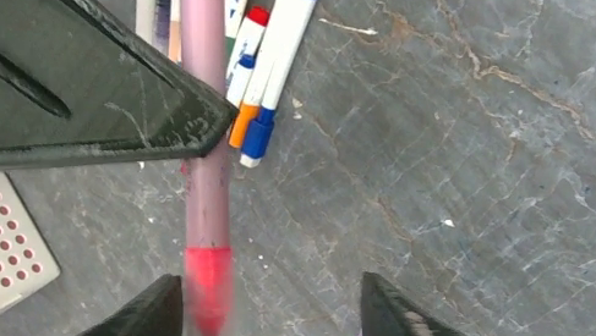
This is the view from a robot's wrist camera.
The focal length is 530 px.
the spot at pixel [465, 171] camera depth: 28.0 cm.
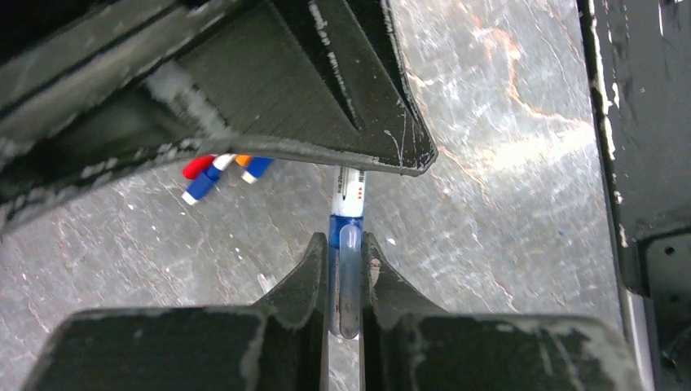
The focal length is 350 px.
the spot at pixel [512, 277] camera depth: 28.0 cm.
